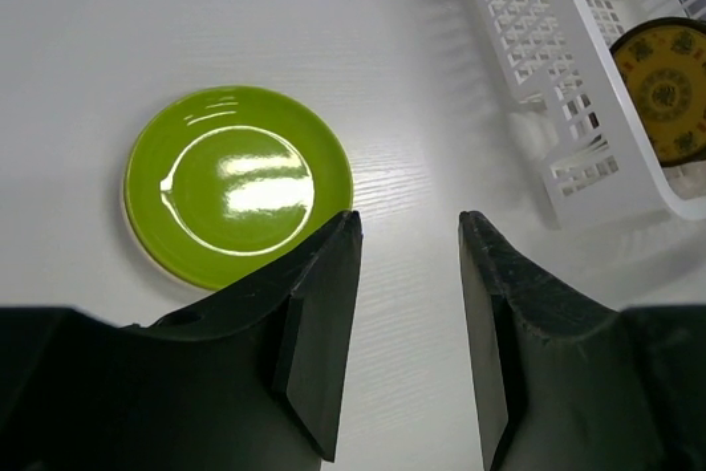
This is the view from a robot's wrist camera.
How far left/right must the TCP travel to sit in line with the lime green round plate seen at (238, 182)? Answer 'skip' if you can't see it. 13.0cm left.
